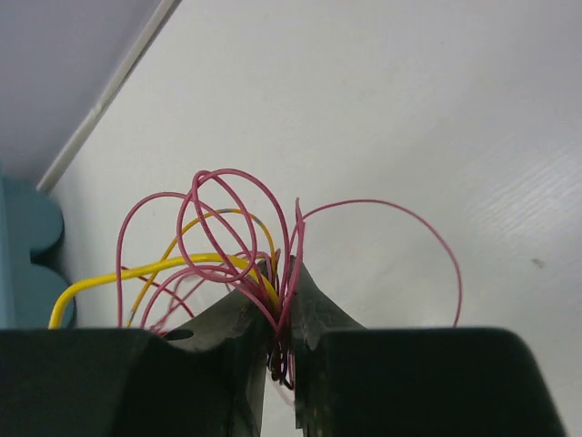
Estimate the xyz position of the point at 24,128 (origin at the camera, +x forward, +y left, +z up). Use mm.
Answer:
(498, 377, 129)

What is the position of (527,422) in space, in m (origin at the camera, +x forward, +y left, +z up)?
(0.029, -0.019, -0.016)

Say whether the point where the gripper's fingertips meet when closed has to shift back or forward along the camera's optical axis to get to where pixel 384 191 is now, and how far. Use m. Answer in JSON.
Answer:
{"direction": "forward", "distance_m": 0.124}

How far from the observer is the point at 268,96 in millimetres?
346

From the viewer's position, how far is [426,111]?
26.5cm

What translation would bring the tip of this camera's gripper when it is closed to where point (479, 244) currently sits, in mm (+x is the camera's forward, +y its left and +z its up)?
(85, -128, 4)

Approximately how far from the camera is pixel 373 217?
0.275m

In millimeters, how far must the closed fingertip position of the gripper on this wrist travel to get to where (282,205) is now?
174

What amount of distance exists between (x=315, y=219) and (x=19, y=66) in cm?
42.6

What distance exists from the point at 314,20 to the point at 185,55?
0.173 m

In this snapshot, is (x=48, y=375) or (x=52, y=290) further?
(x=52, y=290)

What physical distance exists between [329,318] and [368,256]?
0.194m

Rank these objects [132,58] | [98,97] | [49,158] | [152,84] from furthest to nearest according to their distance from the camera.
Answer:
[49,158] > [98,97] > [132,58] > [152,84]

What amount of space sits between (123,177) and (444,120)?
379 millimetres

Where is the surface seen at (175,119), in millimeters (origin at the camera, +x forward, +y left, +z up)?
(414, 136, 117)

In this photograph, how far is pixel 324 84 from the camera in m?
0.315

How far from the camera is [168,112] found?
422mm

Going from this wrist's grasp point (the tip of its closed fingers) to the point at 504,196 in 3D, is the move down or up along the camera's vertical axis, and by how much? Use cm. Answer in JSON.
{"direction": "up", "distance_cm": 3.5}

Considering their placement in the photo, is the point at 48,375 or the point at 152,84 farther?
the point at 152,84

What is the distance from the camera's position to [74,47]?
1.490 ft

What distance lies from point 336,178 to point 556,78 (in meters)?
0.159

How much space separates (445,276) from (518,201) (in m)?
0.066

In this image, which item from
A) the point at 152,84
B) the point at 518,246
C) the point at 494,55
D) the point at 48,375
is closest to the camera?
the point at 48,375

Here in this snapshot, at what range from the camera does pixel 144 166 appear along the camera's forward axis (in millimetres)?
433

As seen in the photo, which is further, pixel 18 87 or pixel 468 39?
pixel 18 87

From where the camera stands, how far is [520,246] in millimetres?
223

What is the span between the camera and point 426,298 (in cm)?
24.7
